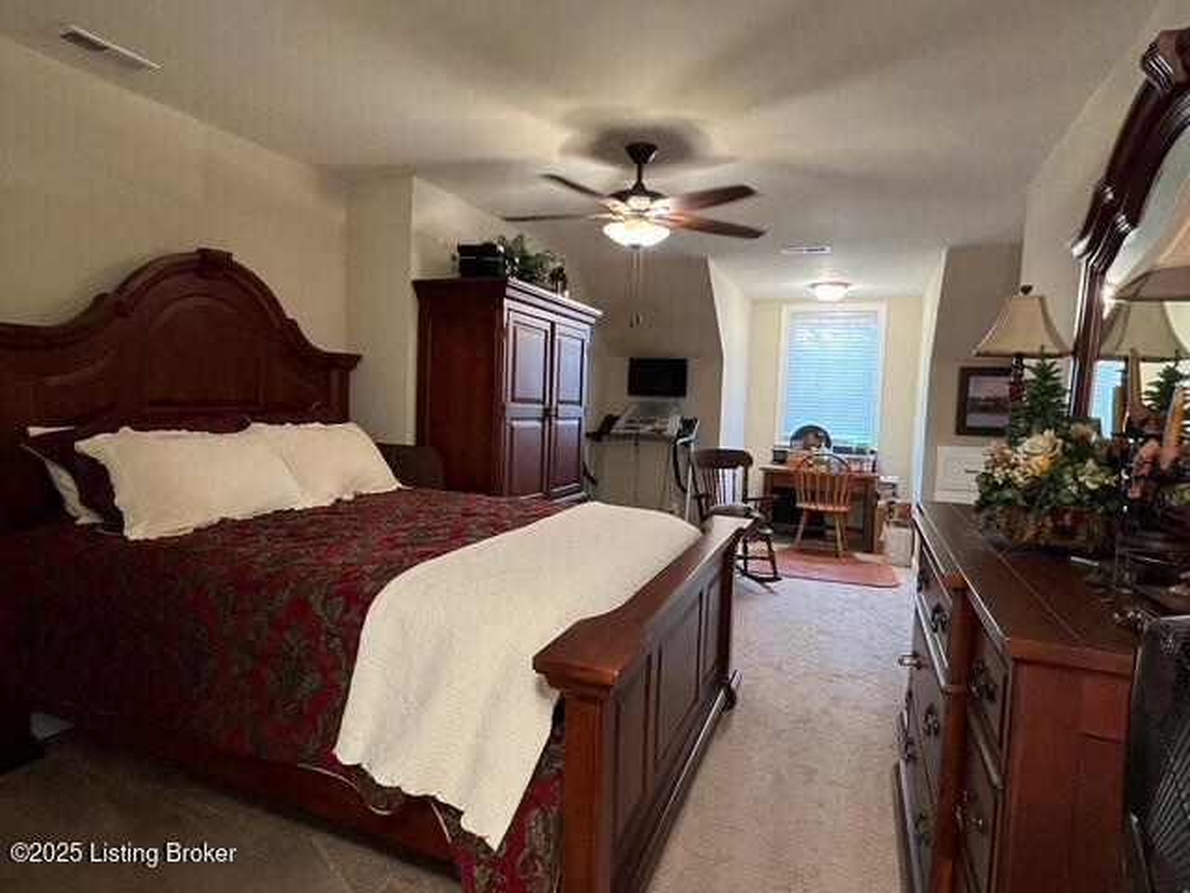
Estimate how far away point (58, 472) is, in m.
2.311
